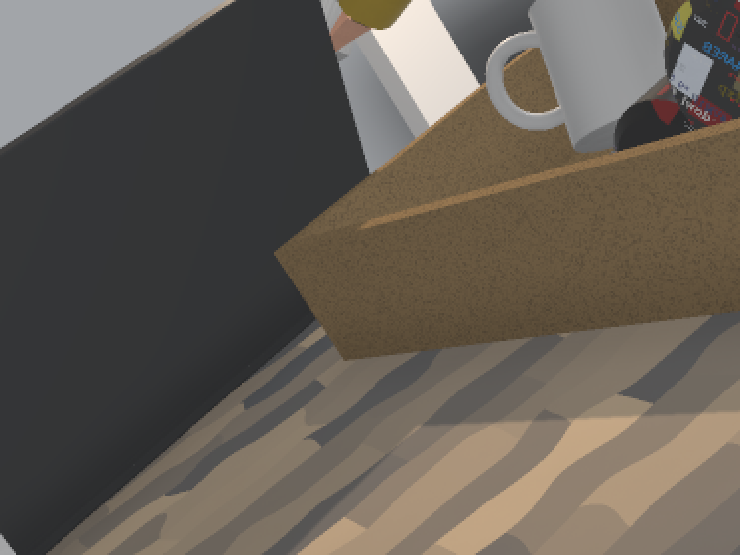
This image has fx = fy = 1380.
The distance from the laptop @ 110,262 to the spot at pixel 415,369 is one hundred eighty-nine millimetres.
The distance from the camera to the spot at pixel 415,369 is seven hundred five millimetres.
The z-distance from the camera to the mug @ 588,54 is seven hundred seventy-four millimetres.
As the crow flies, the spot at pixel 338,167 to the spot at pixel 62,504 is two hundred seventy-three millimetres.
The distance from the camera to the laptop @ 110,262 comes out to seven hundred seventy-three millimetres.
The segment joining the mug @ 588,54 and the spot at pixel 370,185 has a length of one hundred forty-four millimetres.
